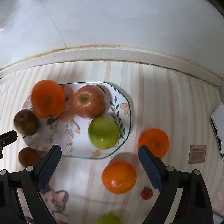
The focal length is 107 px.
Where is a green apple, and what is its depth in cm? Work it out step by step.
Pixel: (103, 132)
Edges: (91, 121), (115, 144)
Span in the image = sqrt((115 - 91)**2 + (144 - 121)**2) = 33 px
Real span ~ 5.6 cm
Distance from the camera = focal length * real span / span in the image = 107 * 5.6 / 33 = 18.2 cm
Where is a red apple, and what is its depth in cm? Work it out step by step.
Pixel: (89, 101)
Edges: (72, 107), (104, 96)
Span in the image = sqrt((104 - 72)**2 + (107 - 96)**2) = 34 px
Real span ~ 5.9 cm
Distance from the camera = focal length * real span / span in the image = 107 * 5.9 / 34 = 18.6 cm
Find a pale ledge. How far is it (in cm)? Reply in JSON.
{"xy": [117, 53], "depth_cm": 23.8}
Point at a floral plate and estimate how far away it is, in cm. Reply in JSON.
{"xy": [121, 103], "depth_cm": 21.0}
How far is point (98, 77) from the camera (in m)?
0.257
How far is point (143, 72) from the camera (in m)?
0.243
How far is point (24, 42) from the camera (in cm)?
19.7
